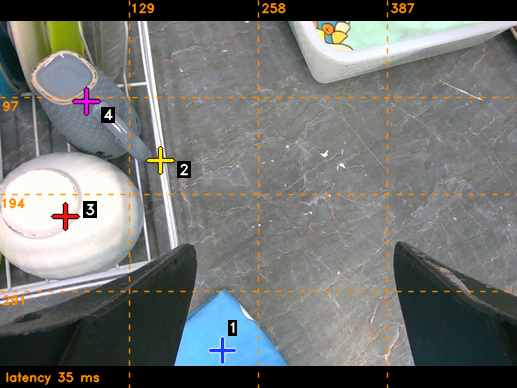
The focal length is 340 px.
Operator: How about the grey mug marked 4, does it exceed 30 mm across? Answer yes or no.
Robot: yes
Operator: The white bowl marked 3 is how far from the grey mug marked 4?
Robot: ~90 mm
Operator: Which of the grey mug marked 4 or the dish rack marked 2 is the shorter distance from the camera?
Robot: the grey mug
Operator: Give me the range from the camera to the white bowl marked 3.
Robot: ~259 mm
